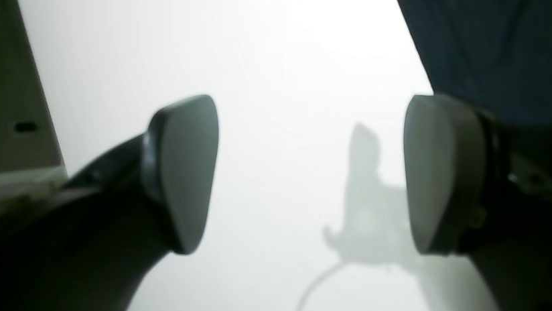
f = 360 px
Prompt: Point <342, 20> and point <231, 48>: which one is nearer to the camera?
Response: point <342, 20>

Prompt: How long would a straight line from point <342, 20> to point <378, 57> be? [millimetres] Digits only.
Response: 38

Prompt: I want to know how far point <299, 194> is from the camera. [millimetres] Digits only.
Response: 280

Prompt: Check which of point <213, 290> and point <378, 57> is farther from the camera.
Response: point <213, 290>

